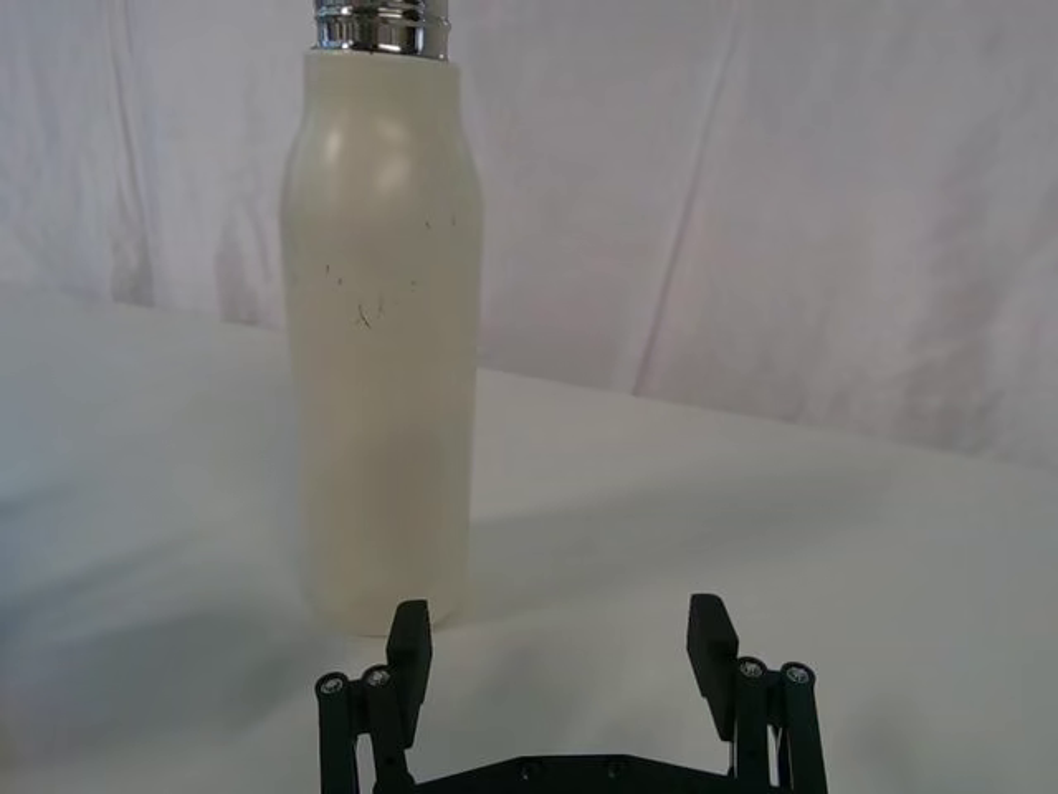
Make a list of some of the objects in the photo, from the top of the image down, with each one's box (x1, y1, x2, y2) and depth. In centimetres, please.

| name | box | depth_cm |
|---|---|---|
| cream metal water bottle | [281, 0, 483, 634] | 18.8 |
| white fabric curtain | [0, 0, 1058, 466] | 47.0 |

